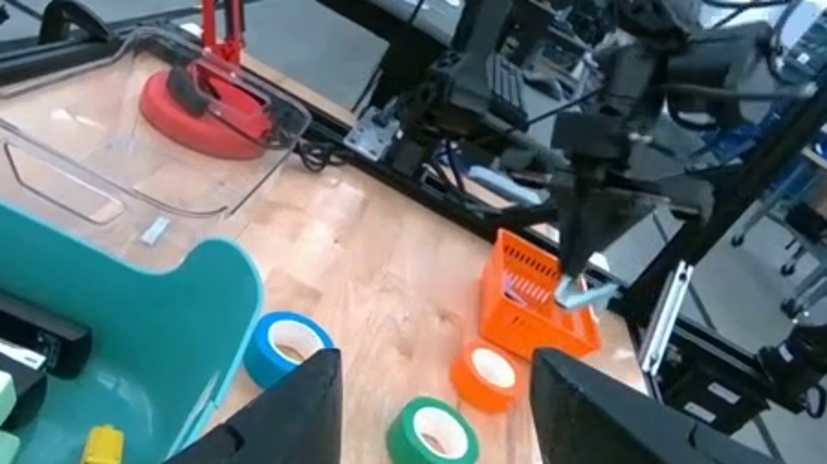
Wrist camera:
- Given the location of the orange tape roll located at (481, 369), what camera-frame translation (left/right, up/down, forward/back) would bring the green tape located at (433, 444) to it?
- 4.9 cm to the right; 3.5 cm up; 9.4 cm forward
- Is the orange tape roll less than 3 cm wide from edge to edge? (yes/no)
- no
